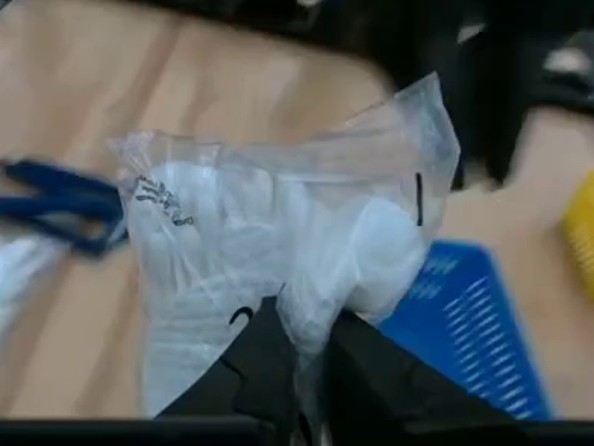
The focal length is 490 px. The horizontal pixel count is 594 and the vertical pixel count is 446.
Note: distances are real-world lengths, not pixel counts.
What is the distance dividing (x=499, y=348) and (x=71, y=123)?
0.363 meters

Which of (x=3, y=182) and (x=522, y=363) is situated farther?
(x=3, y=182)

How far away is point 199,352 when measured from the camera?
102 mm

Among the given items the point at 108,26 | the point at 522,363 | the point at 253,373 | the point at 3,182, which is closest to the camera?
the point at 253,373

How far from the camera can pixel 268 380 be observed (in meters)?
0.067

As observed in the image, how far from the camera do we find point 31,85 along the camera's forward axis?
41.7 centimetres

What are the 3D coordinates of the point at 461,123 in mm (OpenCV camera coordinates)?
(62, -38, 194)

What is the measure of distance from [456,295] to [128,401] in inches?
8.82

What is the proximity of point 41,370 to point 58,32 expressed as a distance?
367 millimetres

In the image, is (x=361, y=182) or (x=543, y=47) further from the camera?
(x=543, y=47)

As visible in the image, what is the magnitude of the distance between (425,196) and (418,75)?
80mm

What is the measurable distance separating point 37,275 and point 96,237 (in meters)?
0.047

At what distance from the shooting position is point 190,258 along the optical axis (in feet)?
0.345

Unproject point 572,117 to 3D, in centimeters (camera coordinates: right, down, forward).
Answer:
(33.4, -12.8, 63.1)

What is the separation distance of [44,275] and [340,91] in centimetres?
36.3

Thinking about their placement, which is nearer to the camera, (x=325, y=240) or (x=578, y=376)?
(x=325, y=240)

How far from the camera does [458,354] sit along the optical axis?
0.329 metres

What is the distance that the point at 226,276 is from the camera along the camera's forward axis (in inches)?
4.08

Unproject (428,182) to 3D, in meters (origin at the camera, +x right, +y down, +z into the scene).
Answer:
(0.031, -0.009, 0.120)

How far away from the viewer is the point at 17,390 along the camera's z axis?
0.828 ft

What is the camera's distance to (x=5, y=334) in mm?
271

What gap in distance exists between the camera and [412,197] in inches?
4.66

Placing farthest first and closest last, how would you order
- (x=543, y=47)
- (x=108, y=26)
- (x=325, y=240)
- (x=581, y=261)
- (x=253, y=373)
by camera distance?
(x=108, y=26), (x=581, y=261), (x=543, y=47), (x=325, y=240), (x=253, y=373)
